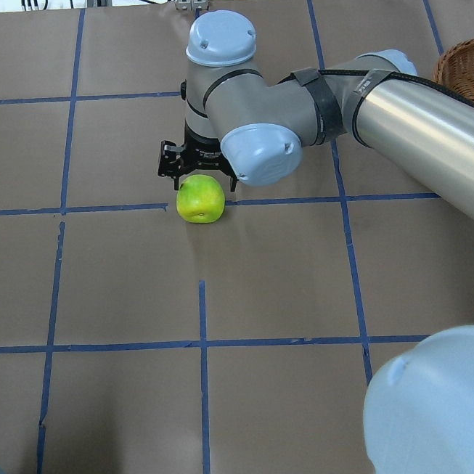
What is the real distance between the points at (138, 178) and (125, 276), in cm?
18.2
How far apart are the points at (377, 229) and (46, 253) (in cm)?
55.9
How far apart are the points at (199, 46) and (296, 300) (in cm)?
43.8
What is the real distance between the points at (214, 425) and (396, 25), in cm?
84.3
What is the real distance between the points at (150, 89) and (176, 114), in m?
0.08
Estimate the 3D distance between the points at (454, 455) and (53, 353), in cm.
68.7
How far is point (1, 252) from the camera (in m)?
0.87
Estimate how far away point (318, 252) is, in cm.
83.7
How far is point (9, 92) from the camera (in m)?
1.01
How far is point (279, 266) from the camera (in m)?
0.83
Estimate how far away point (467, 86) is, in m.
0.94
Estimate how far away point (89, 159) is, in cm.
93.8
